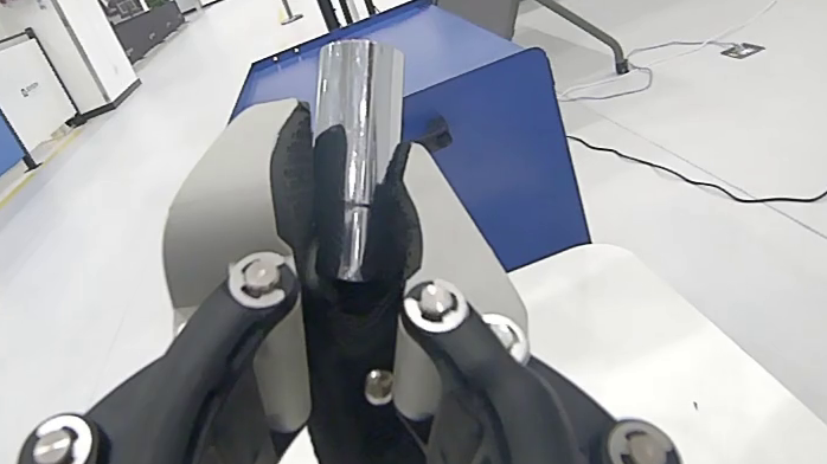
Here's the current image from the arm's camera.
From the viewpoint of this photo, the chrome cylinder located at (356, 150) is 0.120 metres away.
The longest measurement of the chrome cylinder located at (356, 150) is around 0.052 metres.
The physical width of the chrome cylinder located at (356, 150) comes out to 0.016 metres.
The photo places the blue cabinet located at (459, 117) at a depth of 0.641 metres.
